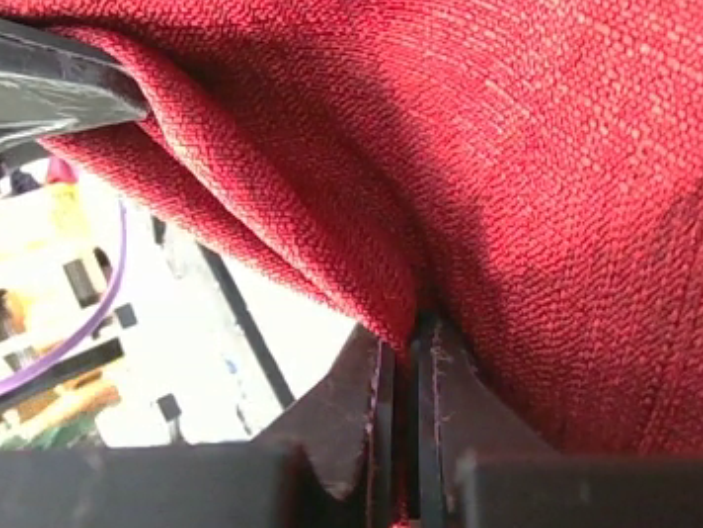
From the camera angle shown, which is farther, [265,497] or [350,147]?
[350,147]

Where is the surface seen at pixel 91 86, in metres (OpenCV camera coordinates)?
(-0.039, -0.027, 0.121)

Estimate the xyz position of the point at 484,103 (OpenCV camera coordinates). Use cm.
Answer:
(1.9, -2.3, 10.9)

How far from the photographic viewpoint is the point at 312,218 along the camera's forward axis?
5.13 inches

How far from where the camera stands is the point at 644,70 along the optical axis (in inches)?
3.18

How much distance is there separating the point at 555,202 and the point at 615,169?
0.042ft

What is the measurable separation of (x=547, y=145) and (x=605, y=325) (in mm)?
25

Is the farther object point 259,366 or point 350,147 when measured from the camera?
point 259,366

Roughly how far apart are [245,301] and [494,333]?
0.240 m

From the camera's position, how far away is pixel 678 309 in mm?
88

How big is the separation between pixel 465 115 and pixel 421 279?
0.034 metres

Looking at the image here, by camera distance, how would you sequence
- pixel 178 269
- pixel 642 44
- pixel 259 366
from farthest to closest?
pixel 178 269 > pixel 259 366 > pixel 642 44

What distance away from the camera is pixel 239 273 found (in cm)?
34.1

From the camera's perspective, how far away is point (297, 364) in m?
0.310

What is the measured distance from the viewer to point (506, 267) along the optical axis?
0.375 feet

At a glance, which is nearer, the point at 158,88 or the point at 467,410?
the point at 467,410

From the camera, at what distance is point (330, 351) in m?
0.258

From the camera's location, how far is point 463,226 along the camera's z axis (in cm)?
12.3

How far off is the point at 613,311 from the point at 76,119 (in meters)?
0.092

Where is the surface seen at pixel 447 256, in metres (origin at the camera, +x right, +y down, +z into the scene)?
(0.016, -0.001, 0.130)

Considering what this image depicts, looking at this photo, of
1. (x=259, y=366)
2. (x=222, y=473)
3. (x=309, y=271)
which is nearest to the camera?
(x=222, y=473)

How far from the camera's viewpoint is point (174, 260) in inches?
18.71

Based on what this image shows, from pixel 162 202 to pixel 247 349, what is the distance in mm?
250
